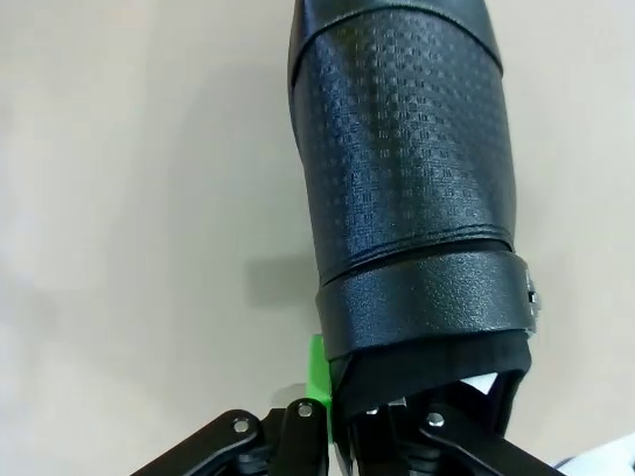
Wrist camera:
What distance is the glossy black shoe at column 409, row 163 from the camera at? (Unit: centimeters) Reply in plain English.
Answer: From the viewpoint of this photo, the glossy black shoe at column 409, row 163 is 10.3 cm away.
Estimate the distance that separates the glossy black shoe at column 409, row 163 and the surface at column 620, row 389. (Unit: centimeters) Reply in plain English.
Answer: The distance of the glossy black shoe at column 409, row 163 from the surface at column 620, row 389 is about 31.2 cm.
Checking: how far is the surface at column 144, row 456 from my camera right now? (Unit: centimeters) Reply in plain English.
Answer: The z-distance from the camera to the surface at column 144, row 456 is 28.0 cm.
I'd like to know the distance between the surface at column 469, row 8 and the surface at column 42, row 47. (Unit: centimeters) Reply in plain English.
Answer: distance from the surface at column 469, row 8 to the surface at column 42, row 47 is roughly 23.8 cm
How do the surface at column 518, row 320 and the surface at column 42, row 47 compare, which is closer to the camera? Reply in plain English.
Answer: Checking the surface at column 518, row 320 against the surface at column 42, row 47, the one with less depth is the surface at column 518, row 320.
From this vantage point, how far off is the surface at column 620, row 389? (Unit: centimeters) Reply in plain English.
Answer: The range from the camera to the surface at column 620, row 389 is 26.8 cm.
